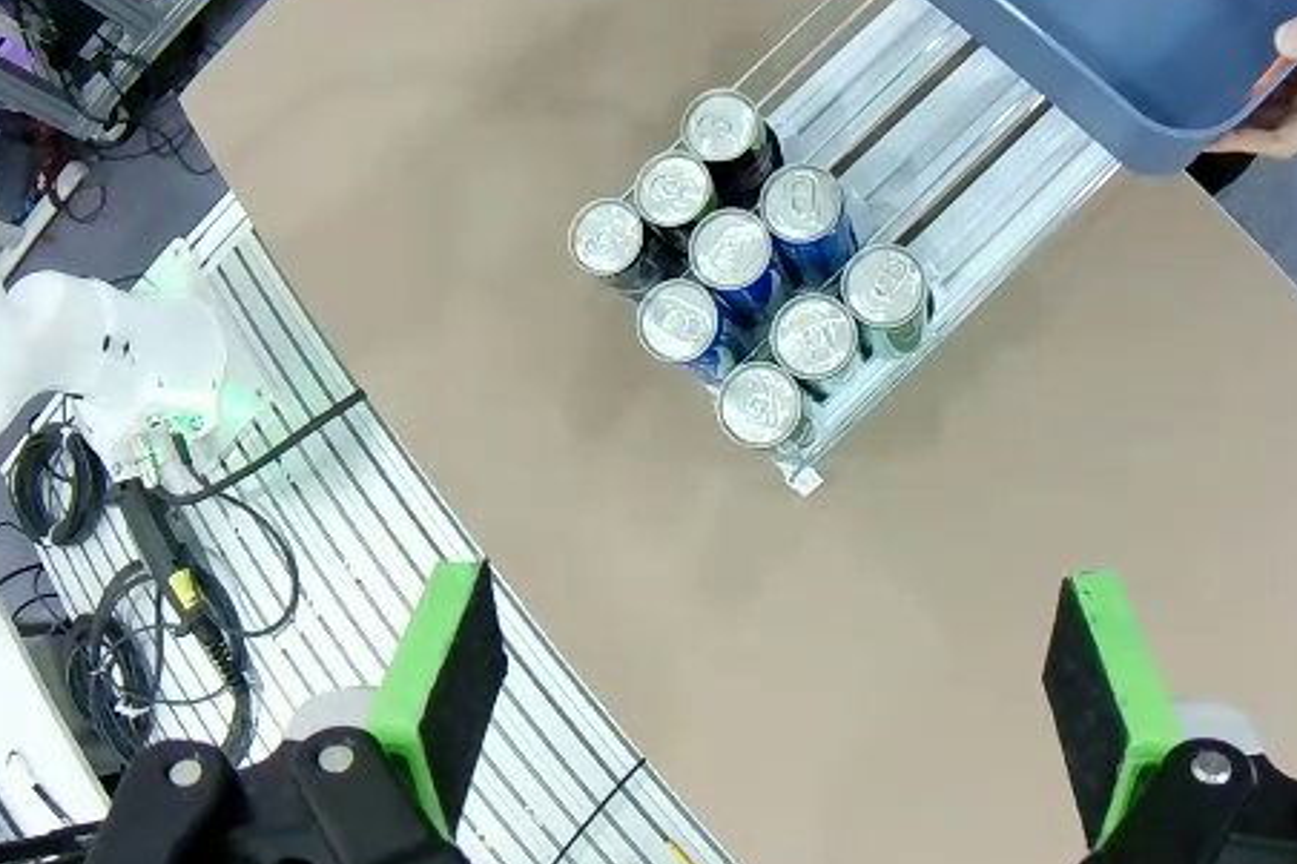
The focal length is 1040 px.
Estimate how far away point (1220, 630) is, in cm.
67.2
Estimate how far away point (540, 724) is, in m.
0.870
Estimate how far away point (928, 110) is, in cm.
77.6
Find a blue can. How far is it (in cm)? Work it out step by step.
Location: (733, 248)
Edge pixels: (713, 291), (771, 236)
Apparent size = sqrt((771 - 713)^2 + (291 - 236)^2) = 80 px
Real size: about 4.9 cm
Distance = focal length * real size / apparent size = 1040 * 4.9 / 80 = 63.7 cm
